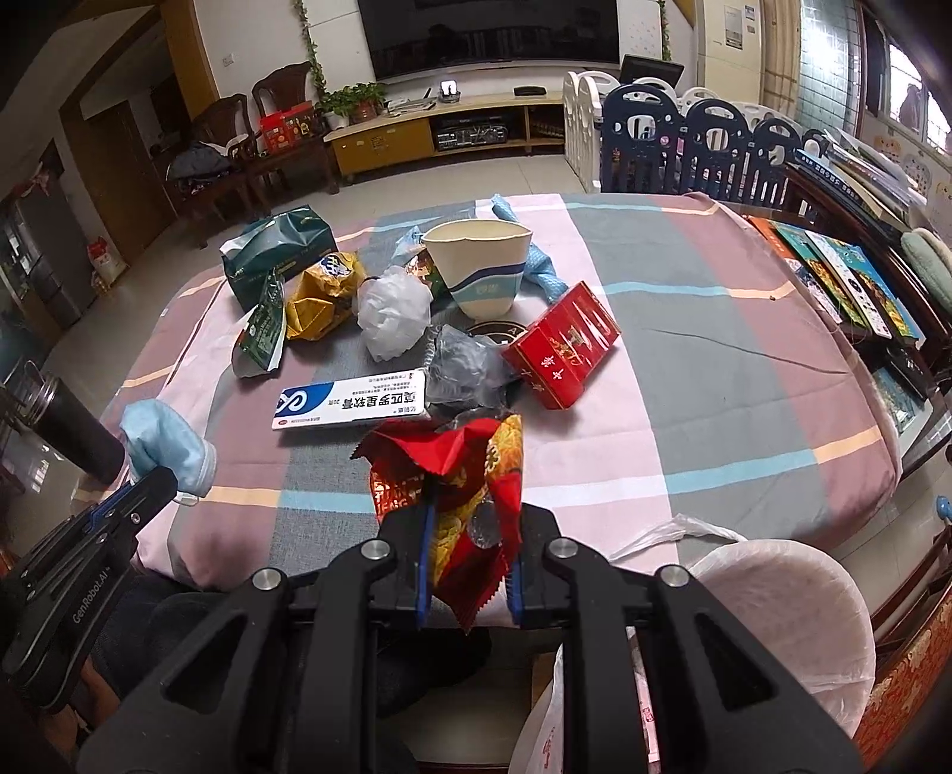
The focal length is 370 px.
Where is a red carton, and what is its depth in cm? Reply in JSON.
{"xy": [563, 346], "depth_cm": 26.5}
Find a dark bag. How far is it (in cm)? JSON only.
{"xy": [462, 364], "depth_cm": 25.7}
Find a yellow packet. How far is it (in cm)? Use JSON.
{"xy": [325, 295], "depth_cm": 34.0}
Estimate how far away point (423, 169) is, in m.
2.034
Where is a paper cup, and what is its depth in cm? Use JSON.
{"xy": [479, 268], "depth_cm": 31.1}
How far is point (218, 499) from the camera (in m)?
0.258
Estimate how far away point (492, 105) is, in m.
1.726
